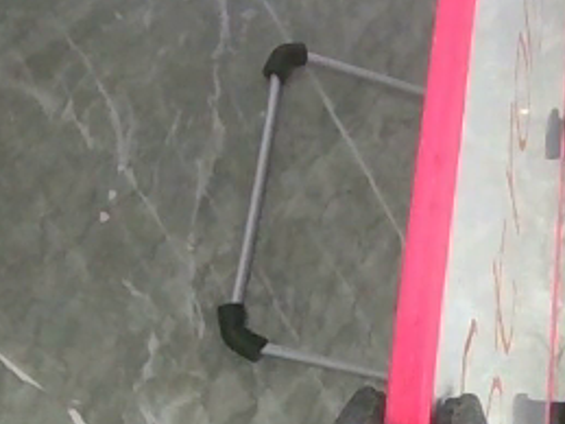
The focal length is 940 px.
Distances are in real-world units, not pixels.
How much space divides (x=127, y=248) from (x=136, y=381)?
0.179 ft

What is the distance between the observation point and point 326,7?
0.48m

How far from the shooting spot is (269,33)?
462 millimetres

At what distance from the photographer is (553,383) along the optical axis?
0.44 m

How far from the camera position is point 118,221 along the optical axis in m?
0.40

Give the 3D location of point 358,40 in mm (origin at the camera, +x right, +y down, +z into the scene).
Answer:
(40, -85, 481)

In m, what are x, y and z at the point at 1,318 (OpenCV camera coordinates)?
(-0.100, 0.039, 0.364)

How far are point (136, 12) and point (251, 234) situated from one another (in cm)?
11.2

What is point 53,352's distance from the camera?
1.197 ft

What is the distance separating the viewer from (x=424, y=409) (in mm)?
120

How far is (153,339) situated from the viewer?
1.245 feet

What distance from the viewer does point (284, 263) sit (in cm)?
41.4

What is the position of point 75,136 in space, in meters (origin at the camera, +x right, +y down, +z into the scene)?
(-0.081, -0.029, 0.405)

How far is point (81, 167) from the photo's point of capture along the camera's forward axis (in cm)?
40.0
